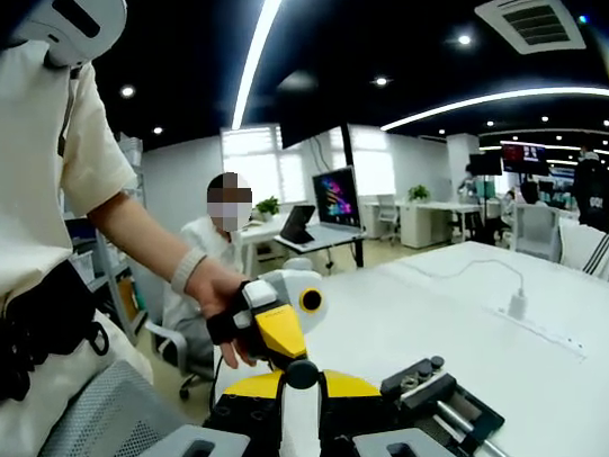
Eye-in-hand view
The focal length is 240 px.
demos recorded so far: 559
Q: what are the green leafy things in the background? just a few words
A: potted plants
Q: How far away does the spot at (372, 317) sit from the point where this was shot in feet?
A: 1.6
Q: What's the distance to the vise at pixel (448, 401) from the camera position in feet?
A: 0.6
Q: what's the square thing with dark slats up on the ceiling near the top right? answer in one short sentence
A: it's an air conditioning vent.
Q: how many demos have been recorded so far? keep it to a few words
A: 559 demos
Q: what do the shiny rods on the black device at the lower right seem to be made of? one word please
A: metal
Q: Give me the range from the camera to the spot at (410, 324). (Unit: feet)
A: 1.4
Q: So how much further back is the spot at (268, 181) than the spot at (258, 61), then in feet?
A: 8.3
